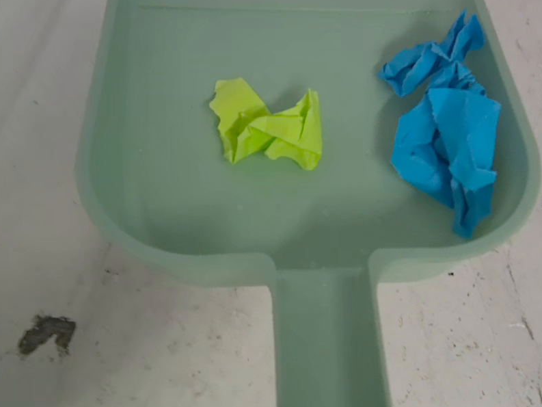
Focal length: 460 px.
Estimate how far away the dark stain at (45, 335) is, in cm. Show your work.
True span ≈ 2.8 cm
Edges: (22, 335), (73, 335)
Apparent span = 73 - 22 = 51 px
Depth = focal length * true span / apparent span = 460 * 2.8 / 51 = 25.3 cm
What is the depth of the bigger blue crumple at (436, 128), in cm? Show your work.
True span ≈ 3.2 cm
Edges: (397, 134), (497, 119)
Apparent span = sqrt((497 - 397)^2 + (134 - 119)^2) = 101 px
Depth = focal length * true span / apparent span = 460 * 3.2 / 101 = 14.6 cm
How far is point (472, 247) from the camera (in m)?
0.123
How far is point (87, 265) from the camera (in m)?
0.263
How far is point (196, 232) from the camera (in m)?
0.153
